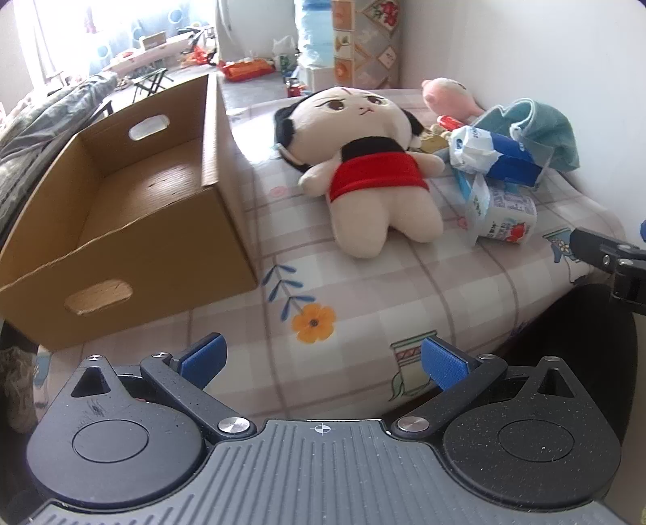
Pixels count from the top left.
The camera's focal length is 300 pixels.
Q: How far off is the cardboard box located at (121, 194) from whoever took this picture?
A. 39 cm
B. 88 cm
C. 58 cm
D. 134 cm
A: A
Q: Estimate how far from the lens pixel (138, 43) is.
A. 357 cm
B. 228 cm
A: B
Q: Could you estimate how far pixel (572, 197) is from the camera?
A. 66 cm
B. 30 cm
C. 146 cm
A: B
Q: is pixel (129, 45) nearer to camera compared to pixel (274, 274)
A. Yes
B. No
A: B
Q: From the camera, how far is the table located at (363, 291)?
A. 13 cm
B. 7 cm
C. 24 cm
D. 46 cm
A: C
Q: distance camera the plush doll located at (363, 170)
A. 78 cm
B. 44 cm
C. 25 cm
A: C
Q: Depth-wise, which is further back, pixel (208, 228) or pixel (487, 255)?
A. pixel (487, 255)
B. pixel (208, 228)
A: A
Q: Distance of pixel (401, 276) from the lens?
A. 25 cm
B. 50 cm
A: A
